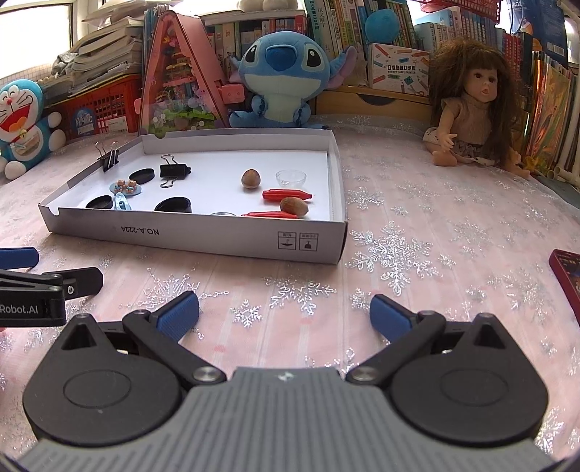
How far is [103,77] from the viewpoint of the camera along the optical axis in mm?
416

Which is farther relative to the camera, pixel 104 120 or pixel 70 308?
pixel 104 120

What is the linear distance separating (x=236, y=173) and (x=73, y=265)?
0.202 metres

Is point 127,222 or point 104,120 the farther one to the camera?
point 104,120

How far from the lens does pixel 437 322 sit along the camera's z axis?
0.078m

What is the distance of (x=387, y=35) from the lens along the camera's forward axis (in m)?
0.393

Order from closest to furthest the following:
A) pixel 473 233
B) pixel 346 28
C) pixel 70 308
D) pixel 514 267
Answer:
pixel 70 308 → pixel 514 267 → pixel 473 233 → pixel 346 28

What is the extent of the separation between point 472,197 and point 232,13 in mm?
544

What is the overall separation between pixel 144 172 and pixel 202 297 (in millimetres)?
221

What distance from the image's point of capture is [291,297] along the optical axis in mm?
162

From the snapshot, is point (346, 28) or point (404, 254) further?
point (346, 28)

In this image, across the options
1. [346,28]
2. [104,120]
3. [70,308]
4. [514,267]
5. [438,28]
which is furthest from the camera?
[104,120]

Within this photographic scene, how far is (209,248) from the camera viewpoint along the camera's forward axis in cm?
18.8

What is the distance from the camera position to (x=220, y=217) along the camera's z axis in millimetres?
171

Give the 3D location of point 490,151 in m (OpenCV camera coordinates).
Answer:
(0.359, -0.139, 0.360)

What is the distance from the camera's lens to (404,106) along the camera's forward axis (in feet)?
1.470

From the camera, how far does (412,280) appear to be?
17.1 cm

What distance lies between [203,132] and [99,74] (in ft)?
1.203

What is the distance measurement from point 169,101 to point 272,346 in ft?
1.454

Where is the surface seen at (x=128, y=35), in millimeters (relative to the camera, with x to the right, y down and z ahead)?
(-333, -411, 382)

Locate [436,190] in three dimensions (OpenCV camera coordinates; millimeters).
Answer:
(179, -49, 283)

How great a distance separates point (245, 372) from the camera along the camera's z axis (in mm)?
56

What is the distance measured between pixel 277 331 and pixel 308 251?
0.059m
